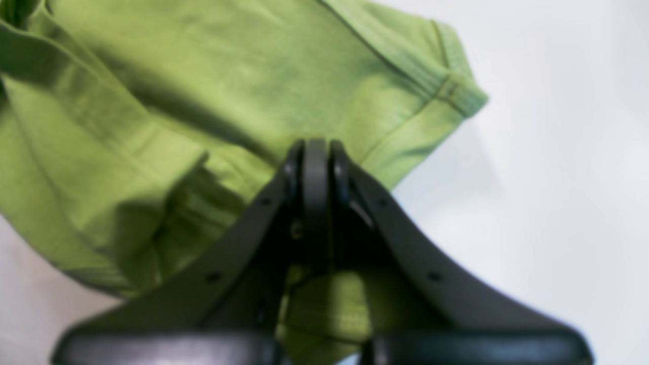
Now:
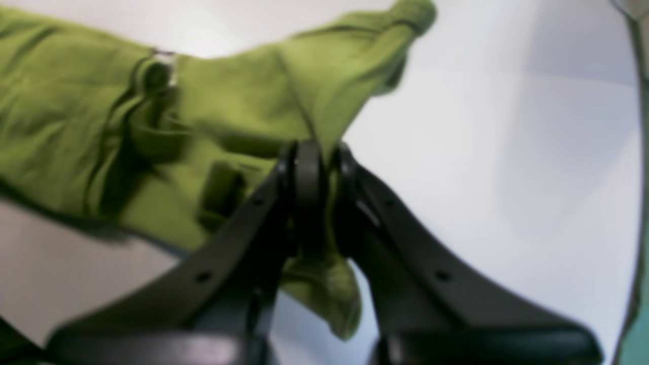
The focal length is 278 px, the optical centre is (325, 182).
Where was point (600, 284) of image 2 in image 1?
out of view
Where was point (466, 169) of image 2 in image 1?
[572, 21]
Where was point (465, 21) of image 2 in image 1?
out of view
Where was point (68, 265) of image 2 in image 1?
out of view
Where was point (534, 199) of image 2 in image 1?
out of view
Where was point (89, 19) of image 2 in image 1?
out of view
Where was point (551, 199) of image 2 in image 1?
out of view
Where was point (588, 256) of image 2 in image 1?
out of view
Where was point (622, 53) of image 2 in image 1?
out of view
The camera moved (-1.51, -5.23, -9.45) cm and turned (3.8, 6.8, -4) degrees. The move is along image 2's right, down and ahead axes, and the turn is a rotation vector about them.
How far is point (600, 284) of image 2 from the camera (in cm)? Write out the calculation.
In image 1: out of view, so can't triangulate
Depth by eye ≈ 25.4 cm
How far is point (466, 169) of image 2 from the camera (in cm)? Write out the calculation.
In image 1: (572, 21)
Lens distortion: small
With the camera's turn undone = (572, 21) rotated by (-3.8, -6.8, 4) degrees = (520, 72)
Disparity in y = 72 − 169 = -97 px
Pixels from centre = 72 − 182 = -110 px
Depth = (focal length × move down − pixels from centre × move ahead) ÷ disparity = (278 × (-5.23) − (-110) × (-9.45)) ÷ (-97) = (-1453.94 − 1039.5) ÷ (-97) = -2493.44 ÷ (-97) = 25.7 cm
